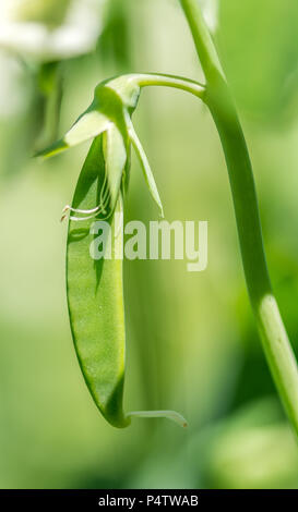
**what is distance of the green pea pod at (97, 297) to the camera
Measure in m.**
Its depth is about 0.154 m.

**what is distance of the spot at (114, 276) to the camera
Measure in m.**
Its depth is about 0.155 m.

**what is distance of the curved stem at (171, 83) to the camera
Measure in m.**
Its depth is about 0.159 m.

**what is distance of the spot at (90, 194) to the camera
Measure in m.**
Its depth is about 0.157 m.

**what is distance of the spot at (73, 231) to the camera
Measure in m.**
Its depth is about 0.154 m.

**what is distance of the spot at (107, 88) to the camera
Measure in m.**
Its depth is about 0.158 m.

